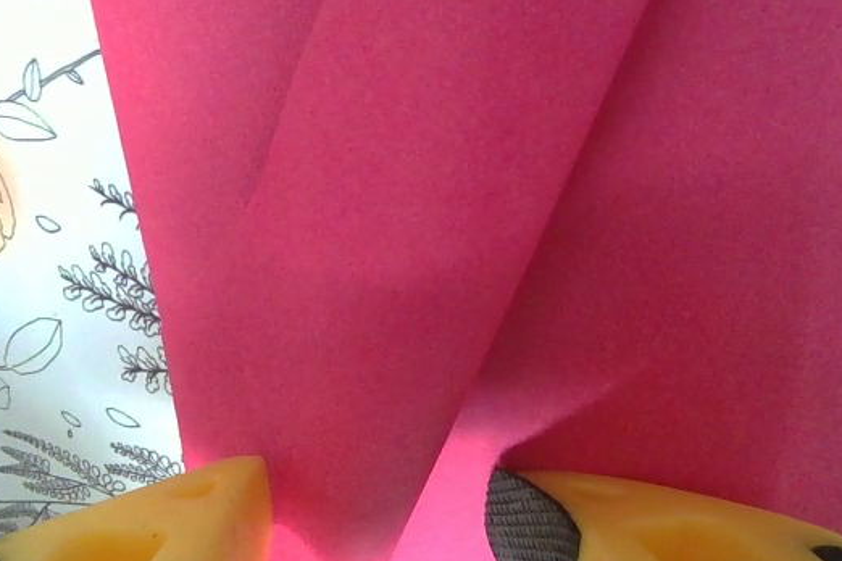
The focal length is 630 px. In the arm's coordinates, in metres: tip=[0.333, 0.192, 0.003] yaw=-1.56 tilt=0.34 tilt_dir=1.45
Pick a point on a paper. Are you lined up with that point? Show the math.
Paper: pixel (520, 178)
Spot straight below the gripper: (403, 481)
Offset right in the picture ≈ 0.015 m
Offset up in the picture ≈ 0.049 m
Picture right, in the arm's axes = (cos(yaw), sin(yaw)) = (cos(-1.56), sin(-1.56)) = (0.011, -1.000)
Picture up, in the arm's axes = (-sin(yaw), cos(yaw)) = (1.000, 0.011)
Move = offset right × picture right + offset up × picture up = 0.015 × (0.011, -1.000) + 0.049 × (1.000, 0.011) = (0.049, -0.014) m
New position = tip + move = (0.333, 0.192) + (0.049, -0.014) = (0.382, 0.178) m
Distance to move = √(0.049² + (-0.014)²) = 0.051 m
Lined up (within 0.02 m)? 0.051 ≥ 0.02, so no
